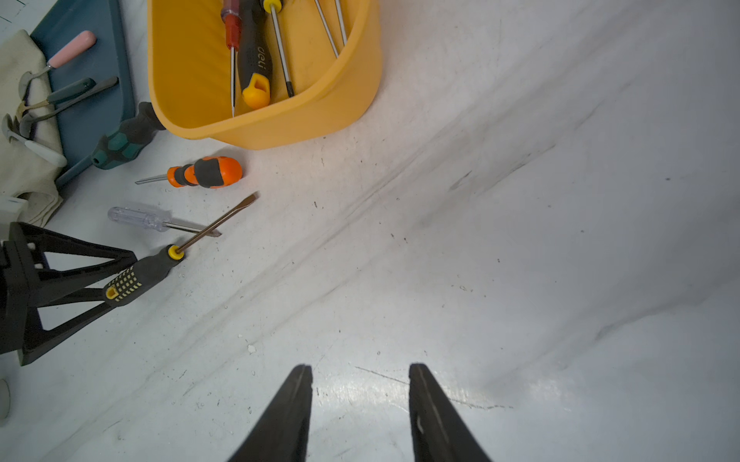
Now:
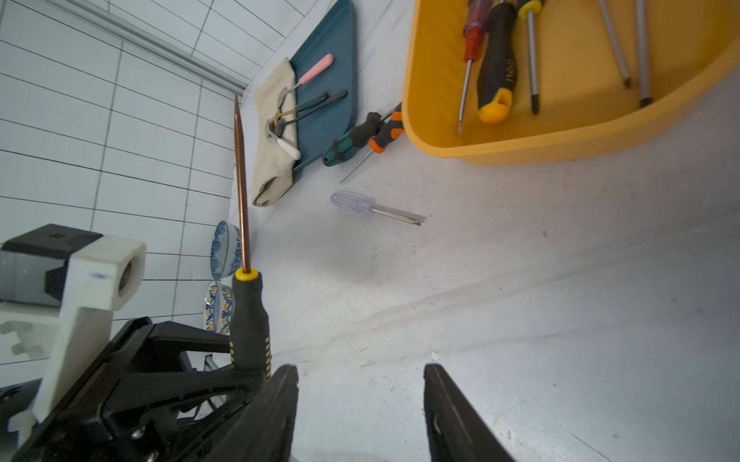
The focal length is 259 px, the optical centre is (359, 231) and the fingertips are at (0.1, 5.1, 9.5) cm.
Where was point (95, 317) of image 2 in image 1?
out of view
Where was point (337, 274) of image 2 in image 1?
[140, 299]
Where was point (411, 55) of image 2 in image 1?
[151, 31]
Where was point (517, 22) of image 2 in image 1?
[267, 18]
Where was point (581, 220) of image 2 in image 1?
[336, 186]
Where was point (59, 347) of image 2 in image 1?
out of view
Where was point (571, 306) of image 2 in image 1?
[340, 260]
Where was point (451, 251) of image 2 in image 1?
[250, 238]
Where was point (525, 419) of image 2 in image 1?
[325, 371]
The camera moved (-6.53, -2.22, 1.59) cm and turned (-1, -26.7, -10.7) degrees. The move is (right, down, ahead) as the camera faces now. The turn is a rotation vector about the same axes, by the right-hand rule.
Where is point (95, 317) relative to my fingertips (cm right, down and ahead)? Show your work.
Same point in image 1: out of view, so can't triangulate
Depth by eye ~ 13.4 cm
Right of the camera ~ -13.7 cm
Down from the camera ~ 4.2 cm
Offset = (right, down, depth) - fingertips = (-13.7, 4.2, 13.4) - (0.1, 5.1, 9.5) = (-13.8, -0.9, 3.9) cm
Would the fingertips close on that exact spot? no
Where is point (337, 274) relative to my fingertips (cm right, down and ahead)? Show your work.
Same point in image 1: (140, 299)
Lens distortion: small
With the camera's turn undone = (140, 299) rotated by (1, 26.7, 10.7) degrees = (291, 257)
Parallax in x = 291 - 337 = -46 px
Pixels from centre = 291 - 359 = -68 px
Depth = (focal length * move right - pixels from centre * move ahead) / parallax = (259 * (-6.53) - (-68) * 1.59) / (-46) = (-1691.27 - (-108.12)) / (-46) = -1583.15 / (-46) = 34.4 cm
Right of the camera ~ -2.9 cm
Down from the camera ~ 5.3 cm
Offset = (right, down, depth) - fingertips = (-2.9, 5.3, 34.4) - (0.1, 5.1, 9.5) = (-3.0, 0.2, 24.9) cm
Would the fingertips close on that exact spot? no
